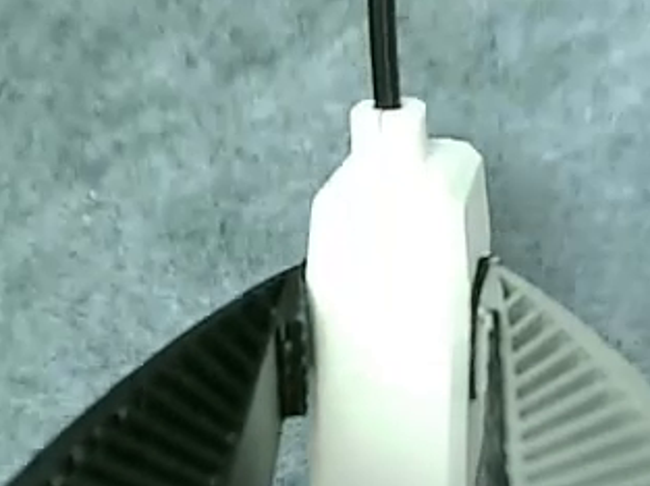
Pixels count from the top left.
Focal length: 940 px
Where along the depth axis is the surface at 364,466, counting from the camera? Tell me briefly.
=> Its depth is about 5.2 inches.
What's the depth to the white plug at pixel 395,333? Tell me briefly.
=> Somewhere near 5.0 inches.
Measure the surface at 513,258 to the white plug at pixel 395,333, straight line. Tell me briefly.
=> Somewhere around 1.7 inches.
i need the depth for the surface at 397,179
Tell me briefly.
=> Roughly 4.9 inches.
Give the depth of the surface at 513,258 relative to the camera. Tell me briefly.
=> It's about 6.4 inches away.
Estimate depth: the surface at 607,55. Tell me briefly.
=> Roughly 5.6 inches.
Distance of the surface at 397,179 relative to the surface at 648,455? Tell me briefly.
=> It comes to 1.9 inches.
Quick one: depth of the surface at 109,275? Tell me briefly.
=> 6.8 inches from the camera.
